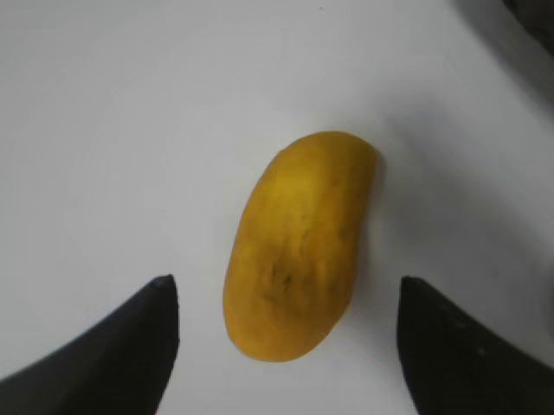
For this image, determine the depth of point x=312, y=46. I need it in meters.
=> Close to 0.241 m.
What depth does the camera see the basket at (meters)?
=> This photo doesn't show any basket.
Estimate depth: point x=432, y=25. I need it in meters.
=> 0.228 m or so.
